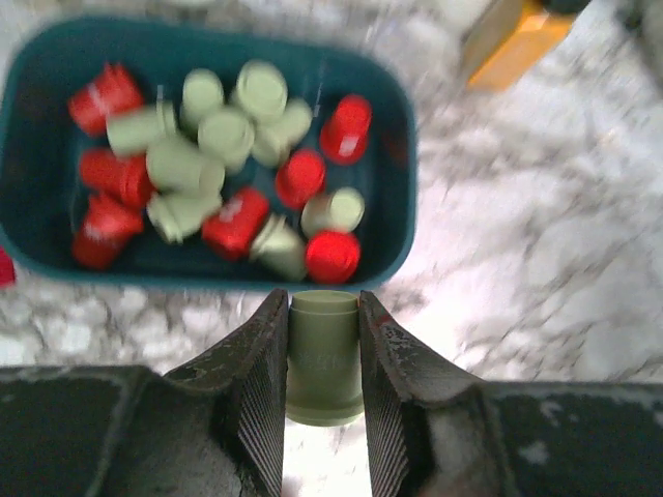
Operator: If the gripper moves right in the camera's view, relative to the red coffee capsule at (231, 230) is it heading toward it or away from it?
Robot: away from it
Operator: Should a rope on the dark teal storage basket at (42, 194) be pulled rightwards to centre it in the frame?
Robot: yes
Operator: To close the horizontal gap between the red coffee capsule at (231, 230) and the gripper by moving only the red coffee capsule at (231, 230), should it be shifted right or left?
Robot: right
